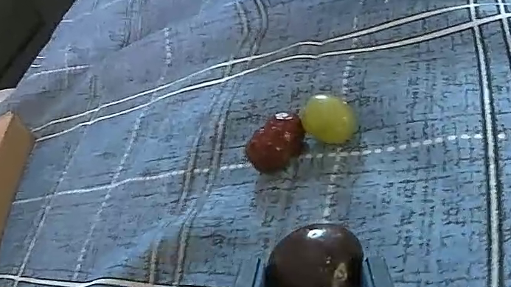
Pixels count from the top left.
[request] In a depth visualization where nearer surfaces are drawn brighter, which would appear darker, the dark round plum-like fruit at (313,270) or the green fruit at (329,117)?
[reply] the green fruit
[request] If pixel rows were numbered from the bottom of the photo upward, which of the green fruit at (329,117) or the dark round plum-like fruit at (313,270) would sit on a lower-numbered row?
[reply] the dark round plum-like fruit
